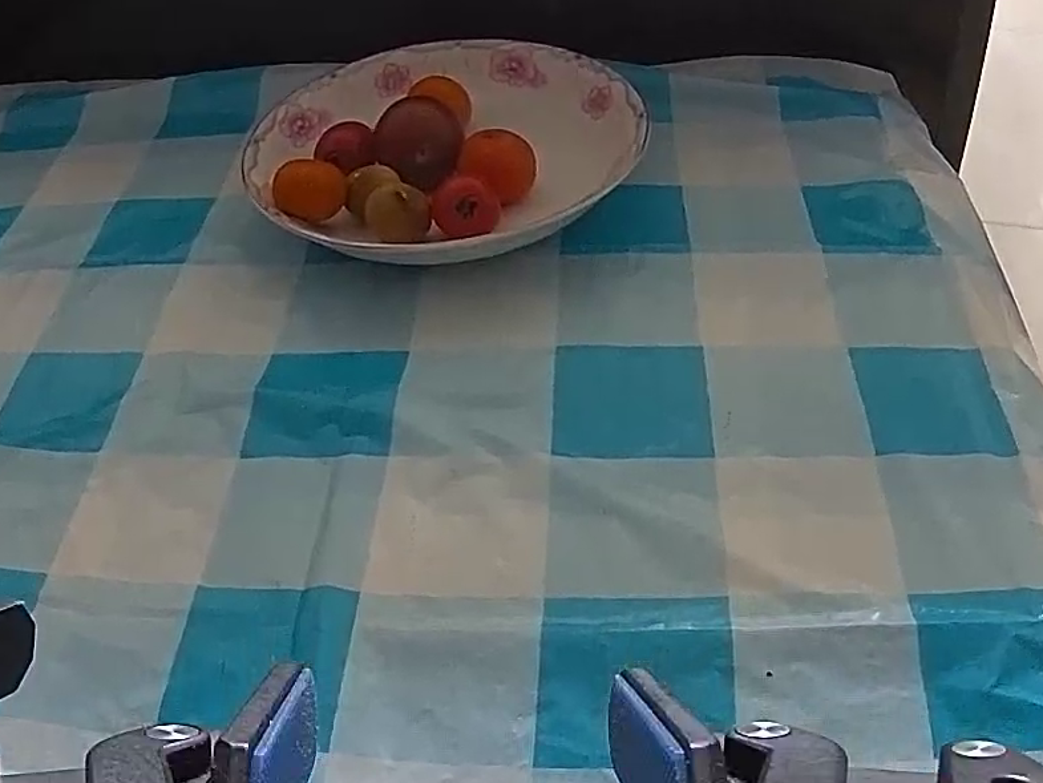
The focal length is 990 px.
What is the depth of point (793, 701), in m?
0.25
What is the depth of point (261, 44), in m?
0.51
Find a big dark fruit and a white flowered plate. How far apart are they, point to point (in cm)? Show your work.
Big dark fruit: pixel (412, 138), depth ≈ 40.4 cm
White flowered plate: pixel (582, 121), depth ≈ 43.5 cm
Offset across the image ≈ 7.9 cm
Depth offset = 43.5 - 40.4 = 3.1 cm
Total distance = √(offset across the image² + depth offset²) = √(7.9² + 3.1²) = 8.5 cm
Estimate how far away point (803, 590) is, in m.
0.27
